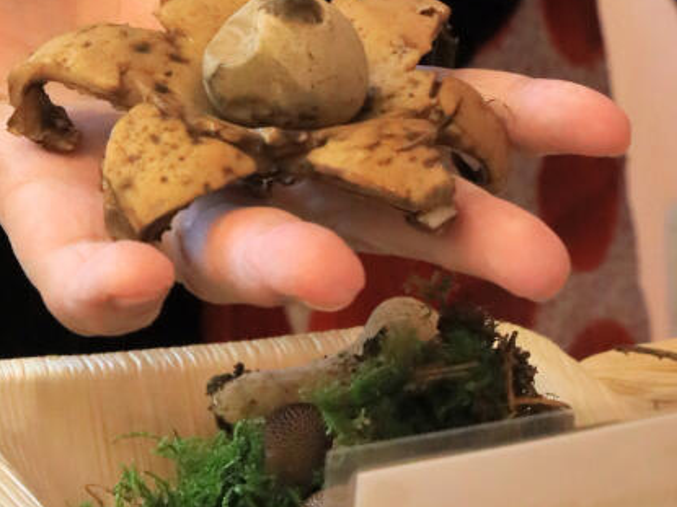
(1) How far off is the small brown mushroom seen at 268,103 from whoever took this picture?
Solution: 848 mm
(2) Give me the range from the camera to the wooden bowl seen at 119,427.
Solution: 988 mm
